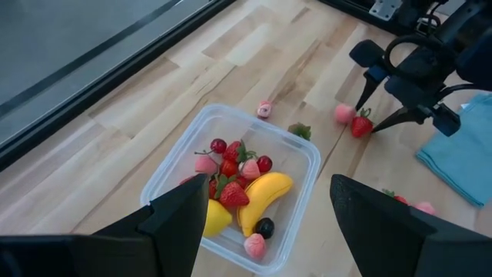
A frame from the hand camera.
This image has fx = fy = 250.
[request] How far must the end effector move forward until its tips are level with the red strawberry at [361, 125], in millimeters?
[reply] 344 millimeters forward.
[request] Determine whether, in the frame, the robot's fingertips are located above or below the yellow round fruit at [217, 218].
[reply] In the frame, the robot's fingertips are above the yellow round fruit at [217, 218].
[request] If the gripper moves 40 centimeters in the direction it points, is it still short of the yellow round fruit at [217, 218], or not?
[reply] No
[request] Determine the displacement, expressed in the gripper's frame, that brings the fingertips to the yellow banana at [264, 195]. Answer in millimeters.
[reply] In the gripper's own frame, the offset from the fingertips to the yellow banana at [264, 195] is 13 millimeters to the right, 140 millimeters down and 213 millimeters forward.
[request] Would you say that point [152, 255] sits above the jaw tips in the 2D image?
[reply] No.
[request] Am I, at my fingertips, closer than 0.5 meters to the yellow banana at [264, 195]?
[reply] Yes
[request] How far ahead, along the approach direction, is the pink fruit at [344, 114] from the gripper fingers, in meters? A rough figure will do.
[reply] Around 0.36 meters forward.
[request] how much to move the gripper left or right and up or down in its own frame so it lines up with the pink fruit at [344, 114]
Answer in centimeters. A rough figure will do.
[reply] Aligning the claw with the pink fruit at [344, 114] in the end effector's frame takes 17 centimeters to the right and 6 centimeters down.
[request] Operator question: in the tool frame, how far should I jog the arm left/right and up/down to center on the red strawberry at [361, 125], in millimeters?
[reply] Go 198 millimeters to the right and 74 millimeters down.
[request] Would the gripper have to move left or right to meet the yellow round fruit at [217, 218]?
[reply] left
